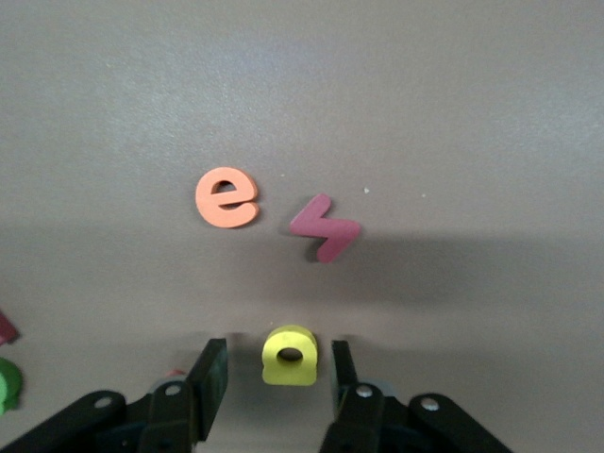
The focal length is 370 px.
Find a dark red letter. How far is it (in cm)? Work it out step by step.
Location: (325, 227)
Edge pixels: (304, 207), (344, 248)
Apparent size = sqrt((344 - 304)**2 + (248 - 207)**2) = 57 px
Actual size ~ 2.4 cm
Depth = focal length * actual size / apparent size = 370 * 2.4 / 57 = 15.6 cm
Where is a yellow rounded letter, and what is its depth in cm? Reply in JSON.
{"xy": [289, 356], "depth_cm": 16.8}
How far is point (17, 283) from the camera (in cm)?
16.7
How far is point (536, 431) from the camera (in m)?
0.171
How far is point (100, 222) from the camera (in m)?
0.163
